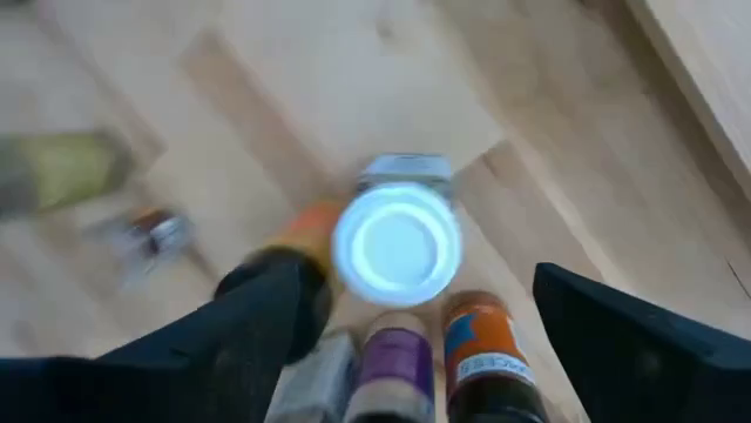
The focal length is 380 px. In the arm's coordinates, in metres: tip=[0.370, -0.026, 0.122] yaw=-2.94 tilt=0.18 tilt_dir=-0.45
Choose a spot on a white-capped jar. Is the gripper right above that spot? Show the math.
White-capped jar: pixel (397, 246)
Going straight down, the gripper lands at: (423, 252)
Error right in the picture ≈ -0.009 m
Error up in the picture ≈ 0.001 m
Picture right, in the arm's axes = (cos(yaw), sin(yaw)) = (cos(-2.94), sin(-2.94)) = (-0.980, -0.200)
Picture up, in the arm's axes = (-sin(yaw), cos(yaw)) = (0.200, -0.980)
Move = error right × picture right + error up × picture up = -0.009 × (-0.980, -0.200) + 0.001 × (0.200, -0.980) = (0.009, 0.001) m
Goal = tip + move = (0.370, -0.026) + (0.009, 0.001) = (0.379, -0.025) m
Length of the move = √(0.009² + 0.001²) = 0.009 m
Lined up (within 0.02 m)? 0.009 < 0.02, so yes
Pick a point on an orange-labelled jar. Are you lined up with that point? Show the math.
Orange-labelled jar: pixel (480, 341)
Going straight down, the gripper lands at: (423, 252)
Error right in the picture ≈ 0.029 m
Error up in the picture ≈ -0.065 m
Picture right, in the arm's axes = (cos(yaw), sin(yaw)) = (cos(-2.94), sin(-2.94)) = (-0.980, -0.200)
Picture up, in the arm's axes = (-sin(yaw), cos(yaw)) = (0.200, -0.980)
Move = error right × picture right + error up × picture up = 0.029 × (-0.980, -0.200) + (-0.065) × (0.200, -0.980) = (-0.041, 0.058) m
Goal = tip + move = (0.370, -0.026) + (-0.041, 0.058) = (0.329, 0.032) m
Length of the move = √((-0.041)² + 0.058²) = 0.071 m
Lined up (within 0.02 m)? 0.071 ≥ 0.02, so no
